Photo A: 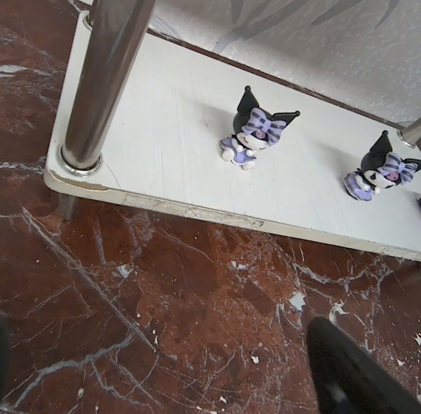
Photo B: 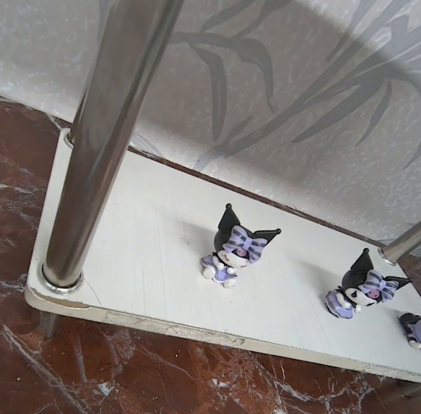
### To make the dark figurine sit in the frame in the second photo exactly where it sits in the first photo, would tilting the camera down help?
yes

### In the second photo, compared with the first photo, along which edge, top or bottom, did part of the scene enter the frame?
top

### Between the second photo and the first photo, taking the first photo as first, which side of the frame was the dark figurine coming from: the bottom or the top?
the top

